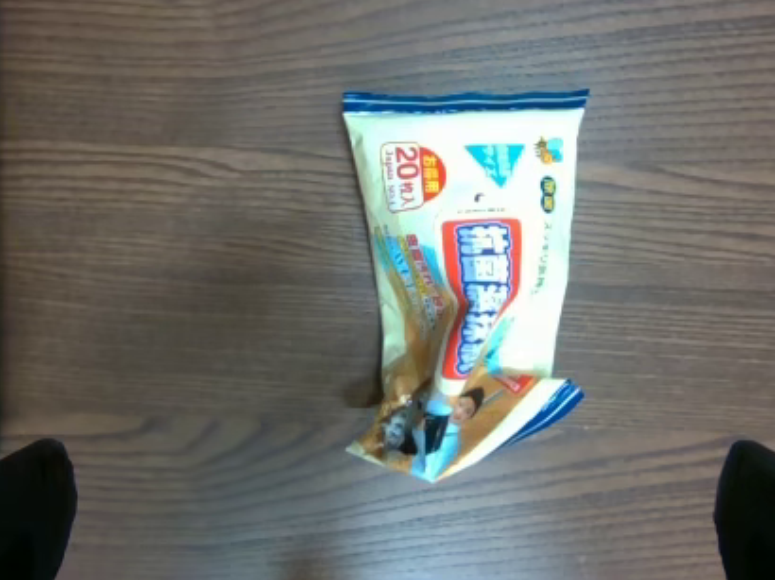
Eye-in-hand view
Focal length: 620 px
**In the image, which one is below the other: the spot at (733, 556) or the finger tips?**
the spot at (733, 556)

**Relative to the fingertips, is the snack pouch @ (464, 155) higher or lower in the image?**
higher

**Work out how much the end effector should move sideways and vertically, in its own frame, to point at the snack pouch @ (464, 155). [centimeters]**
4.3 cm to the right, 2.3 cm down

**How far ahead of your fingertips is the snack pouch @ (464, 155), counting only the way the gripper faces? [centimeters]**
24.8 cm

